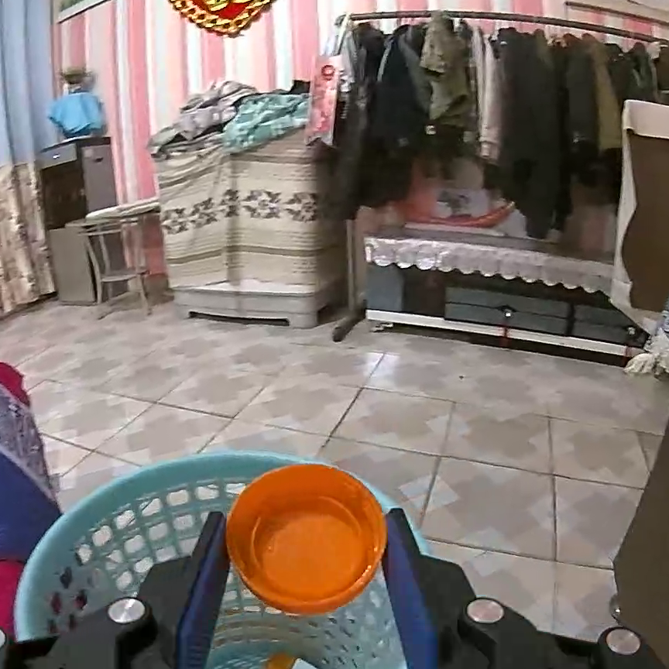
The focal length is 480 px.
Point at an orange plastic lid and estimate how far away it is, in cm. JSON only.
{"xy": [306, 547], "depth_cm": 11.9}
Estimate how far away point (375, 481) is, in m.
1.125
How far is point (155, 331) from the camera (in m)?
2.145
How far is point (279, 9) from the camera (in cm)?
179.5
